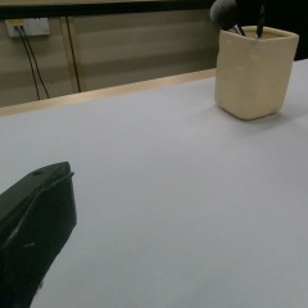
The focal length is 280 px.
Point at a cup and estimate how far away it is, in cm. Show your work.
Position in the image: (255, 71)
Edge pixels: (251, 119), (258, 37)
Size in pixels = sqrt((258 - 251)**2 + (119 - 37)**2) = 82 px
Physical size ~ 10.4 cm
Distance = focal length * physical size / size in pixels = 280 * 10.4 / 82 = 35.5 cm
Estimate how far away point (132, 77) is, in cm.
165.5
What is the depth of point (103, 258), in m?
0.20
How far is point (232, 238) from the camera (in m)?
0.22
